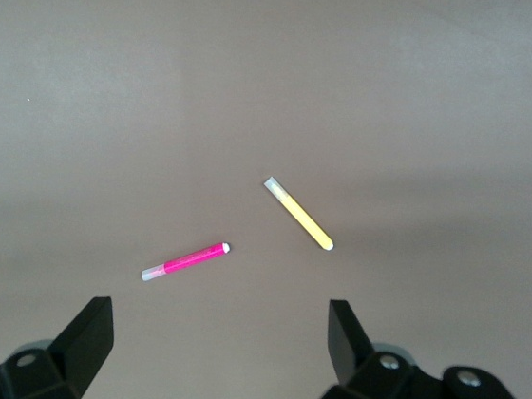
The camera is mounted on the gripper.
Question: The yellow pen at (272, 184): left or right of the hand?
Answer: right

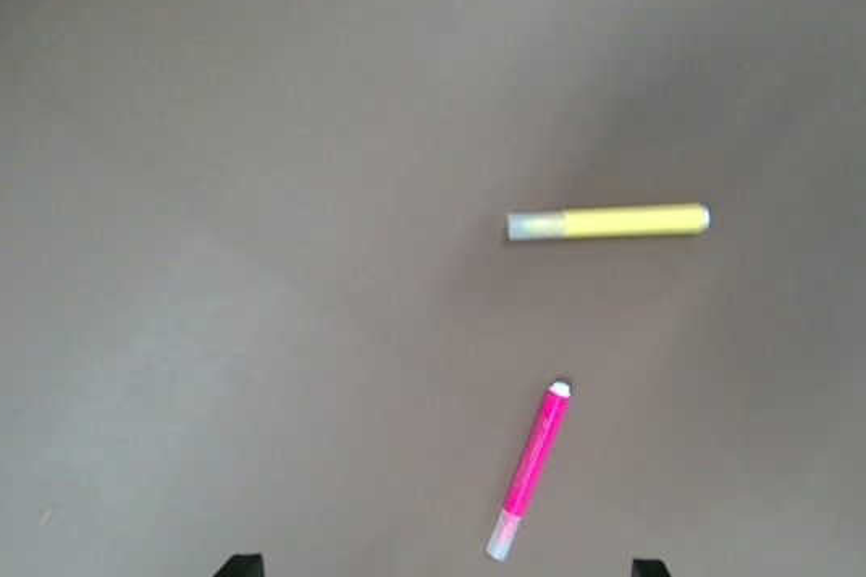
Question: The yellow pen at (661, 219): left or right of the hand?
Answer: right

